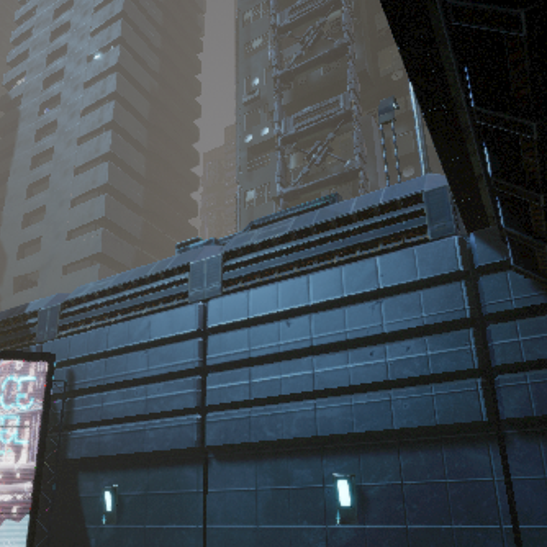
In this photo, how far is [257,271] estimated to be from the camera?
12.8 m

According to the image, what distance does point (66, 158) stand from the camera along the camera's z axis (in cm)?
4475

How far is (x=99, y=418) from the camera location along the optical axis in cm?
1291

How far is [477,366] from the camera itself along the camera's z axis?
9289mm

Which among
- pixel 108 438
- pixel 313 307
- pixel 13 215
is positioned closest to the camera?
pixel 313 307

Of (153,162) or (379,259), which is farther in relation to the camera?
(153,162)

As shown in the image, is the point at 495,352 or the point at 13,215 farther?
the point at 13,215

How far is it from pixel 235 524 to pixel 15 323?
10957mm

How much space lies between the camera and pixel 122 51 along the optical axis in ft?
154

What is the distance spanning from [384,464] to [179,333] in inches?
230

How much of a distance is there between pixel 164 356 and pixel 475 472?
7.39 meters

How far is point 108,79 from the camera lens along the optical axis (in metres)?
45.9

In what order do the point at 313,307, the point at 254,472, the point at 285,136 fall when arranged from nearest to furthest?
1. the point at 254,472
2. the point at 313,307
3. the point at 285,136

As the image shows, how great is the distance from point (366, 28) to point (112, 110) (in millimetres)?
21413

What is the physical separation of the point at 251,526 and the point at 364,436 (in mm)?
3024

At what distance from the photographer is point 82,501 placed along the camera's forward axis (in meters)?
12.4

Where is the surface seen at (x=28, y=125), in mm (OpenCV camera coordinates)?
(-23216, -13686, 50008)

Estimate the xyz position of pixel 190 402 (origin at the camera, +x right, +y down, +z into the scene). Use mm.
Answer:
(-1943, 3019, 11782)

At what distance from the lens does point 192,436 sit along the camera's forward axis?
11383 millimetres

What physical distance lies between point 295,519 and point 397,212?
6.73m

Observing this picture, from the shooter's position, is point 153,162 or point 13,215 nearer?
point 13,215

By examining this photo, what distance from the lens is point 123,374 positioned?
43.0 ft

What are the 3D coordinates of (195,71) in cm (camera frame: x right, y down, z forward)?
(-870, -2144, 5978)
